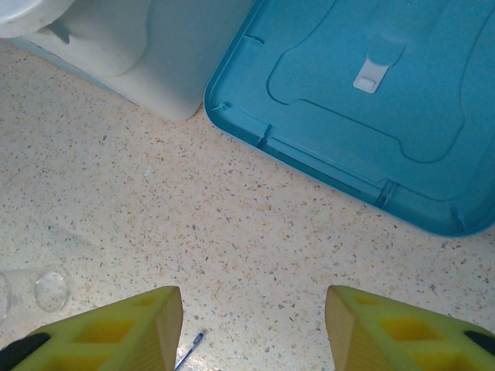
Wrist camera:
How far is the blue lid at (371, 116) laterally from where the fingertips are? Reply in plain English. -> About 0.097 m right, I think.
How far in front of the tool tip does the blue lid at (371, 116) sit along the gripper's axis, ignoring sideways offset? Reply in plain English. -> The blue lid at (371, 116): 0.175 m.
What's the vertical misalignment between the gripper heading and the blue lid at (371, 116), seen in the wrist cam? Reply in plain English. -> Roughly 0.017 m up.
